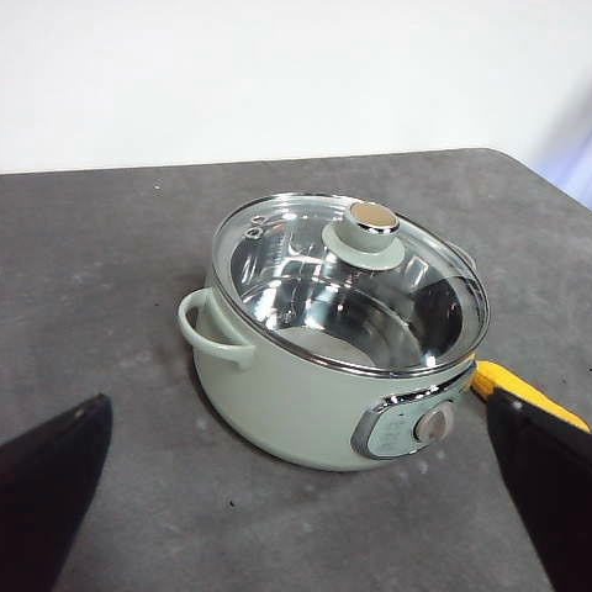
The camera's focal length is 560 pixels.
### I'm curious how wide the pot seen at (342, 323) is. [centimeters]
The pot seen at (342, 323): about 21.7 centimeters.

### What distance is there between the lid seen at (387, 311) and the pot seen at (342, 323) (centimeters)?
5.3 centimeters

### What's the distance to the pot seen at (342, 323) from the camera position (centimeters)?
Close to 58.8 centimeters.

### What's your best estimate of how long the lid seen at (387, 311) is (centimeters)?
Looks like 23.5 centimeters.

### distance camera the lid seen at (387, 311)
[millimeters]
561 millimeters or so.

